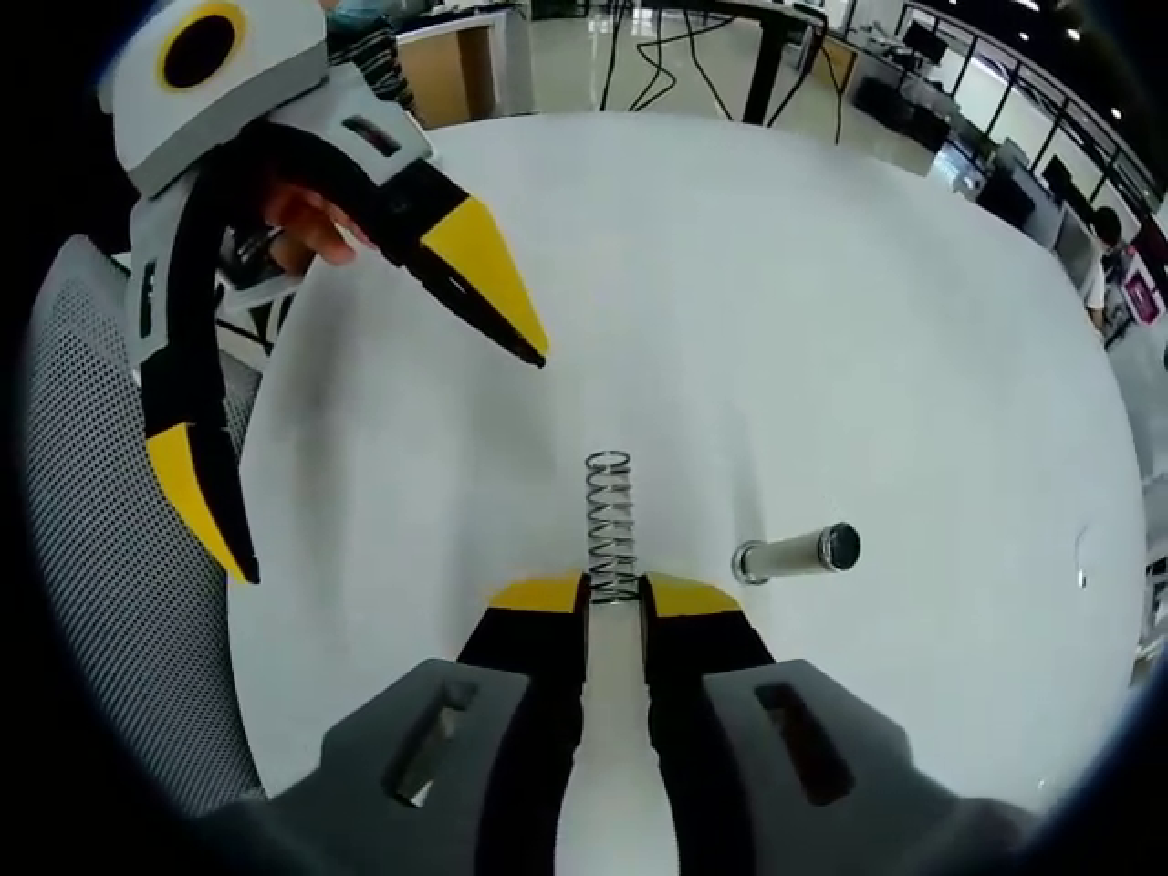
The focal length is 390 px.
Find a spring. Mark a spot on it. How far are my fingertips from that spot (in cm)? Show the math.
Where the fingertips would meet: at (610, 599), depth ≈ 12.5 cm
Spring: at (610, 488), depth ≈ 14.2 cm
Forward = object depth - fingertip depth = 14.2 - 12.5 = 1.7 cm
Right of the fingertips ≈ 0.0 cm
Down from the fingertips ≈ -3.7 cm
Distance = sqrt(forward^2 + right^2 + down^2) = sqrt(1.7^2 + 0.0^2 + (-3.7)^2) = 4.1 cm
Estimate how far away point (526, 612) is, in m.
0.088
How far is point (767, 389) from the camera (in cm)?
16.7
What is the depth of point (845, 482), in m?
0.148
